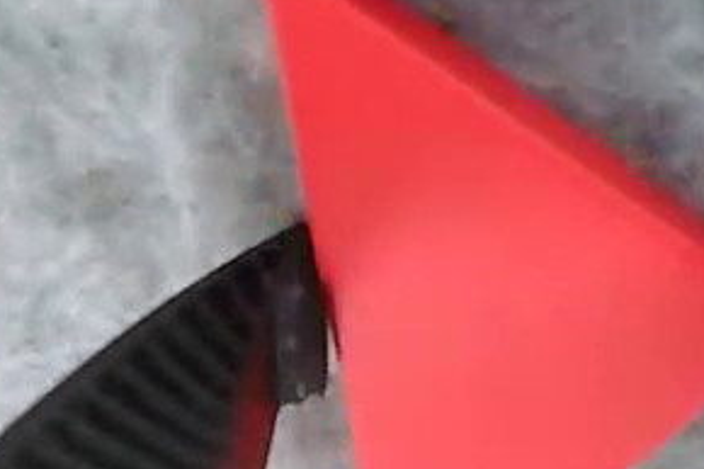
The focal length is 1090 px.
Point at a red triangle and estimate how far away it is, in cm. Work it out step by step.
Position in the image: (542, 314)
Opposite edges: (331, 292), (700, 218)
Span in the image = √((700 - 331)² + (292 - 218)²) = 376 px
True span ≈ 3.8 cm
Depth = focal length · true span / span in the image = 1090 · 3.8 / 376 = 11.0 cm
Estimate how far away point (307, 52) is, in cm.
9.8
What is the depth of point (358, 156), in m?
0.103
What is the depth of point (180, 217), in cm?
11.5
